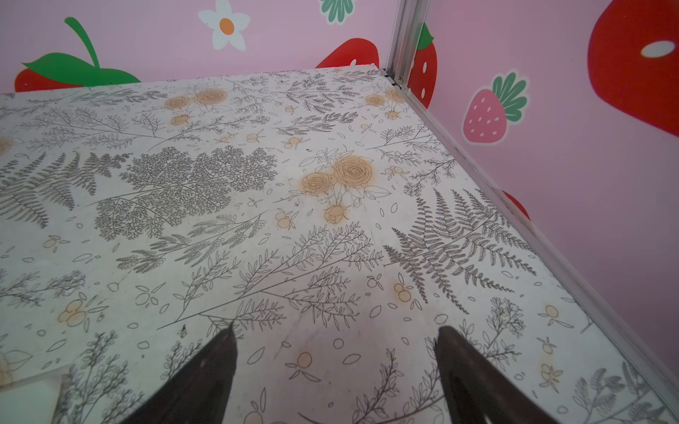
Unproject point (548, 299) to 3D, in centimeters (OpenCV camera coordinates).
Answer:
(16.5, 6.6, 18.4)

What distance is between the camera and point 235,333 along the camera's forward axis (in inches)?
6.05

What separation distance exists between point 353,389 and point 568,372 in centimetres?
14.1

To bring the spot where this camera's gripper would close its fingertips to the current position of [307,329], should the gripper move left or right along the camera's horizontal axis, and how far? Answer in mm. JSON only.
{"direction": "left", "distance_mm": 19}

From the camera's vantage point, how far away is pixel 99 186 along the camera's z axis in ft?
0.720

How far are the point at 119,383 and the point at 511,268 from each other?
281mm

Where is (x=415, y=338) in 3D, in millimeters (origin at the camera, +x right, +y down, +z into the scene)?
(54, 82, 160)

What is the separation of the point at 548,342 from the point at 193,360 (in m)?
0.216

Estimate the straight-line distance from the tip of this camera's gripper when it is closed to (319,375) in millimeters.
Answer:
66

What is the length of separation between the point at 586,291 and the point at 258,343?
260mm

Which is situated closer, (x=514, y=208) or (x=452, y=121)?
(x=514, y=208)

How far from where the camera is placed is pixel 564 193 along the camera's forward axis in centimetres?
22.4

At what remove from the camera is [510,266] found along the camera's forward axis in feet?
0.655

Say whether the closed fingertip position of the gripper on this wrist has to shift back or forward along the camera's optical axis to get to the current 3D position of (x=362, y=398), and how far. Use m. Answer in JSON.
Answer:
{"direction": "forward", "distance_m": 0.043}

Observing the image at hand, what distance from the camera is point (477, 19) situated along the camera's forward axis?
11.90 inches

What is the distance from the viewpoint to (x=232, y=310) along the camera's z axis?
0.162 meters

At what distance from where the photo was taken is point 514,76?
262mm

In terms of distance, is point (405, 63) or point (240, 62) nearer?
point (240, 62)

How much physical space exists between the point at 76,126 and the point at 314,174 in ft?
0.921

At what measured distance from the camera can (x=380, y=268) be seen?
18.9cm

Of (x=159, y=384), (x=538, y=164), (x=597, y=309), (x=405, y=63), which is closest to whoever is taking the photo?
(x=159, y=384)

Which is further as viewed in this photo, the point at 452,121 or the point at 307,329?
the point at 452,121

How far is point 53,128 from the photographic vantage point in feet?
0.877

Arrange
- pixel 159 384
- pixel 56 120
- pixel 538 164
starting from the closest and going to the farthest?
pixel 159 384, pixel 538 164, pixel 56 120

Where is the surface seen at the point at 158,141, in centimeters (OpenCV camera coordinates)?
(-19.5, -6.8, 26.2)

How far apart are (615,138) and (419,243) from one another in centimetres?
17.1

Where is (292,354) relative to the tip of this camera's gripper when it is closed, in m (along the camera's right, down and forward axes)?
(-0.027, 0.035, 0.054)
